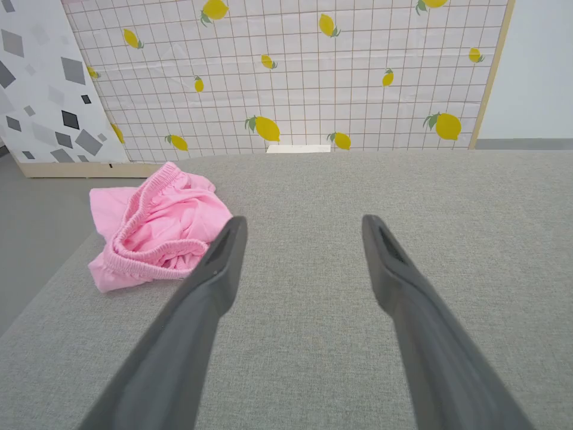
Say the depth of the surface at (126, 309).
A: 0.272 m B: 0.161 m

A

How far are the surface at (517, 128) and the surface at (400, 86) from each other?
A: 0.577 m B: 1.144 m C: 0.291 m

A

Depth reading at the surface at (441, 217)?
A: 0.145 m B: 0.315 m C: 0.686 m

B

